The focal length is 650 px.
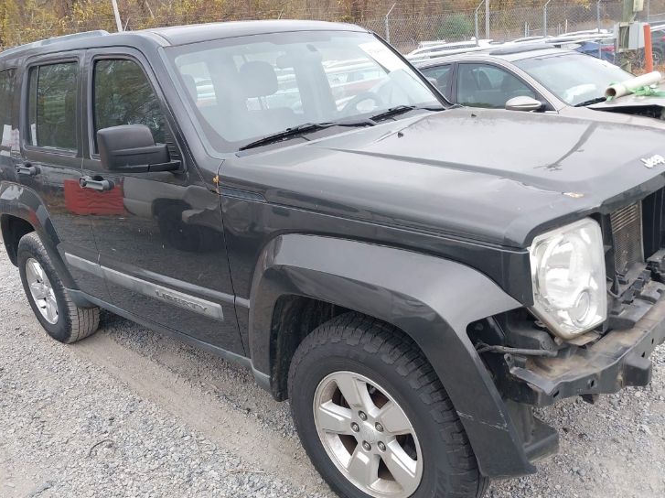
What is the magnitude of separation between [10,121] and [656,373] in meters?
4.32

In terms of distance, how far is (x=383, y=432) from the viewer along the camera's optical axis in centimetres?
246

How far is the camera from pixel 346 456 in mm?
2682

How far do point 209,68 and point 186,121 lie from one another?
0.38m

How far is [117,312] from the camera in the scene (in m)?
3.91

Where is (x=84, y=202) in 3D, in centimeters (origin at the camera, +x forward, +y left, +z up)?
(366, 141, 26)

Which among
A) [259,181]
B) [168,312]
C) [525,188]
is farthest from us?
[168,312]

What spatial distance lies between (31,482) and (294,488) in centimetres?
135

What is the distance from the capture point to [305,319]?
2761 mm

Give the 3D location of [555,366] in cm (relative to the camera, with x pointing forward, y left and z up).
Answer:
(212, -73, -38)

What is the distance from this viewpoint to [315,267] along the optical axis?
2377mm

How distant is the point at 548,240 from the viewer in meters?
2.07

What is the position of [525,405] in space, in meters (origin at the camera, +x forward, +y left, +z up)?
(2.17, -0.65, -0.52)

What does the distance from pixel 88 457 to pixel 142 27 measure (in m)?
18.1

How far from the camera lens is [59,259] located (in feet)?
14.0

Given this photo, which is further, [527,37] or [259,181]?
[527,37]

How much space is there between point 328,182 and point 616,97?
5067mm

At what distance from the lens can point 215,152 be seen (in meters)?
2.89

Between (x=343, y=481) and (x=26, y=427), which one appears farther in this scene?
(x=26, y=427)

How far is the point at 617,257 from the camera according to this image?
2.48 meters

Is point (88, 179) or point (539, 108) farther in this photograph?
point (539, 108)

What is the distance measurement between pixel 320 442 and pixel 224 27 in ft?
7.13

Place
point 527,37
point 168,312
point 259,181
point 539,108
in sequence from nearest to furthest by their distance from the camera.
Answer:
1. point 259,181
2. point 168,312
3. point 539,108
4. point 527,37
